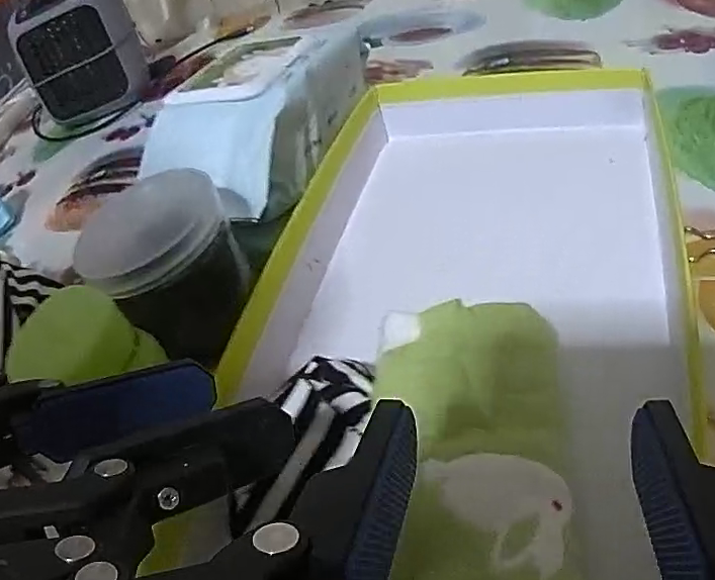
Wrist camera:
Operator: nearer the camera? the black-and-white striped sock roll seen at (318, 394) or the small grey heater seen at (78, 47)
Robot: black-and-white striped sock roll
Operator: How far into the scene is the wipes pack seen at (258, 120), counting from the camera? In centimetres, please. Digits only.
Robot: 29.3
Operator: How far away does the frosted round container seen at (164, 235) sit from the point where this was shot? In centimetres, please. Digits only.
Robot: 23.7
